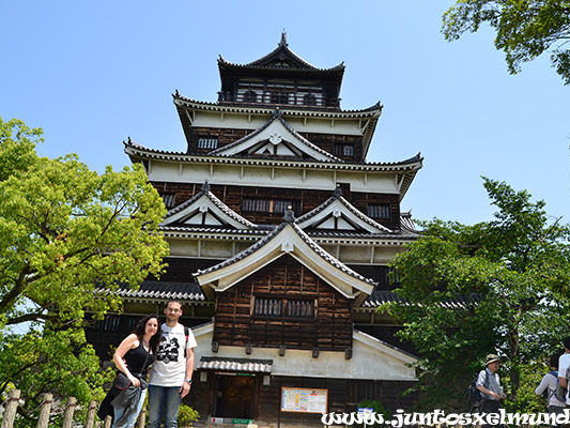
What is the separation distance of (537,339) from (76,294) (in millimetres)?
11816

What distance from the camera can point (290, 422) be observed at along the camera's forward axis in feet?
47.2

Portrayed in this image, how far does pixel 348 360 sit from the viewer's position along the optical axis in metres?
14.9

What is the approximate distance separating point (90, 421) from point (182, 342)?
2262 mm

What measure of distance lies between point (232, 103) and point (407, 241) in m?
13.2

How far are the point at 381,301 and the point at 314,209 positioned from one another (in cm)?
548

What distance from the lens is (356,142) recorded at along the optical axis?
80.8ft

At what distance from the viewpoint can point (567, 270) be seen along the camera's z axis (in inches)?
427

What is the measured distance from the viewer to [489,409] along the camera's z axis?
23.8 ft

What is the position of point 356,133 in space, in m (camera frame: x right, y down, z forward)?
(4.22, -4.75, 24.67)

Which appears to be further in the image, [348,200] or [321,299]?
[348,200]

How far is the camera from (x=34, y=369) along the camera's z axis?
37.3 feet

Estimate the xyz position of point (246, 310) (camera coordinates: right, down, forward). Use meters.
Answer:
(-1.39, 3.51, 15.33)

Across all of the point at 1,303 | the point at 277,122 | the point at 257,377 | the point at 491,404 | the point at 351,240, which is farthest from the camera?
the point at 277,122

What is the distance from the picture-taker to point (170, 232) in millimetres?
18580

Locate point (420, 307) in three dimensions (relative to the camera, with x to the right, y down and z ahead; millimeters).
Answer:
(4362, 2999, 13403)

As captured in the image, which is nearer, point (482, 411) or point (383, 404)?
point (482, 411)

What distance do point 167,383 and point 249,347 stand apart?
9896 mm

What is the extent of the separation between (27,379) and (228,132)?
17.4m

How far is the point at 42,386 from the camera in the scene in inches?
388

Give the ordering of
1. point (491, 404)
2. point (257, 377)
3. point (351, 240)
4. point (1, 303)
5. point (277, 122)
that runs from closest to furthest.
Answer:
point (491, 404)
point (1, 303)
point (257, 377)
point (351, 240)
point (277, 122)

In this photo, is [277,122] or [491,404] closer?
[491,404]

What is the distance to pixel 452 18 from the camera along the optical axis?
10.7 meters
